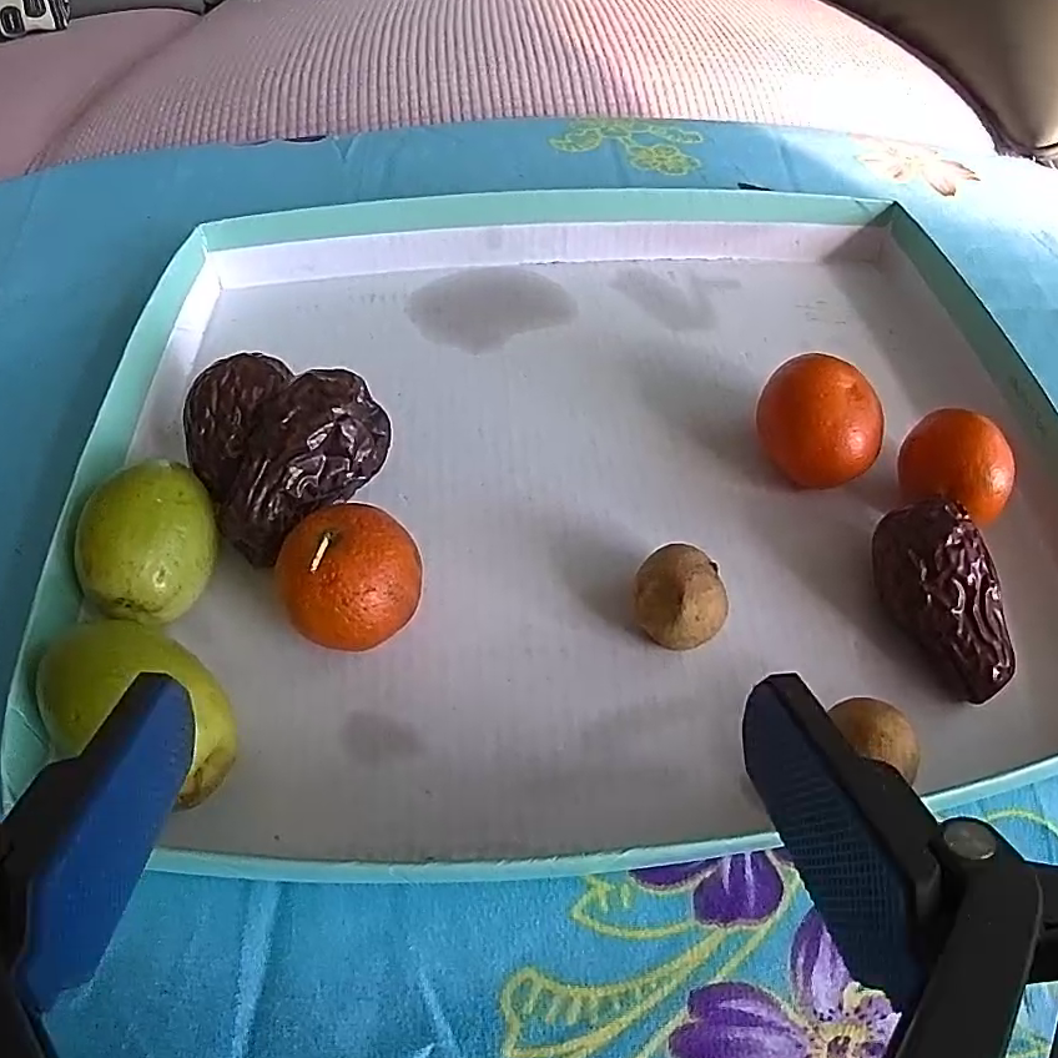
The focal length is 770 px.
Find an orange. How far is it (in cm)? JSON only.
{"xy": [349, 575], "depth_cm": 17.0}
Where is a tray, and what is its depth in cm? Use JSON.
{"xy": [543, 242], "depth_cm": 28.9}
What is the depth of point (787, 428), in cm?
20.0
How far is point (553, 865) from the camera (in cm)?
12.7
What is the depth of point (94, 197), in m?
0.364
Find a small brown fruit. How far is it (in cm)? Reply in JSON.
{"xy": [680, 598], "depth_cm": 17.0}
